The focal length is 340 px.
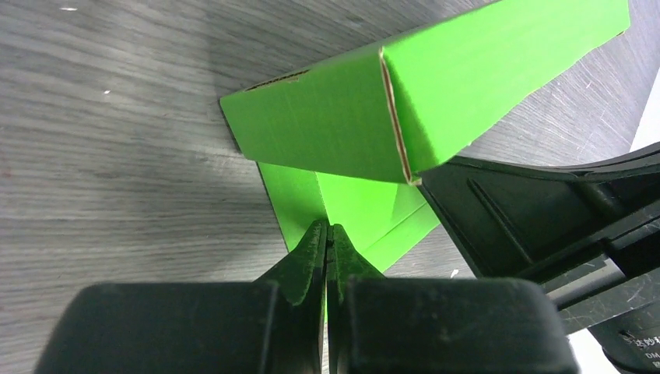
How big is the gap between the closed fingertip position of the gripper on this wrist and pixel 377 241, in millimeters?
48

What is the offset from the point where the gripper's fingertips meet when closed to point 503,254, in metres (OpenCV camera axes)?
(0.088, 0.014, 0.015)

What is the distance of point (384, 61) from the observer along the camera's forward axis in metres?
0.065

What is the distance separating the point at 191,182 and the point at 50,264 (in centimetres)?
4.7

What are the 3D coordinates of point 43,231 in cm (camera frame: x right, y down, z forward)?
(-8.4, 1.2, 9.7)

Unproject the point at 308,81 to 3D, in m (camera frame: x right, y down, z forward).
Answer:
(-0.005, -0.026, 0.082)

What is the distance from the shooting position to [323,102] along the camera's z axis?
0.271ft

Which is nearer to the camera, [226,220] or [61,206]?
[61,206]

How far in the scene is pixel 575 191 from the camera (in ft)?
0.474

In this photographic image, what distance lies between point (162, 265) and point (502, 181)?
0.154 metres

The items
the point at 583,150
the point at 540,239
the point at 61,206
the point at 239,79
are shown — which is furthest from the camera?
the point at 583,150

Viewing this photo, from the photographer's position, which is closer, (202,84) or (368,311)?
(368,311)

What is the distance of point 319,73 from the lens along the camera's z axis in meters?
0.079

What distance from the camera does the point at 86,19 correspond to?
9.2cm

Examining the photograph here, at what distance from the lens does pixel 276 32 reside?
0.127 m

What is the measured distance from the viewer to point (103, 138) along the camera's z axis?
10.1 cm

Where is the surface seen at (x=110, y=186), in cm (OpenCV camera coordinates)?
(-6.9, -0.1, 10.5)

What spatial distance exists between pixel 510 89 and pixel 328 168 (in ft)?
0.176

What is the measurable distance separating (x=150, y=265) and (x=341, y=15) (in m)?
0.124

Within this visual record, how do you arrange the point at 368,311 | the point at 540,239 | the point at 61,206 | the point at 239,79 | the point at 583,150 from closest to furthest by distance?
the point at 368,311 → the point at 61,206 → the point at 239,79 → the point at 540,239 → the point at 583,150

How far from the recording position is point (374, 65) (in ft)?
0.218

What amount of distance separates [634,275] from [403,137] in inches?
4.70

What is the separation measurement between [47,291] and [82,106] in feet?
0.187

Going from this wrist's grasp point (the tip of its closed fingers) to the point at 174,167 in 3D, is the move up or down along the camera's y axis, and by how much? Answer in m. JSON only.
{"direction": "up", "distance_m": 0.025}

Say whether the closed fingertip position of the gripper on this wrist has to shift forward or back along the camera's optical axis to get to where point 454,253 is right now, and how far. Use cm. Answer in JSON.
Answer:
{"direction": "forward", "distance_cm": 11.2}

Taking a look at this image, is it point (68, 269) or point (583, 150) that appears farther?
point (583, 150)

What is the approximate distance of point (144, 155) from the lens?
109mm
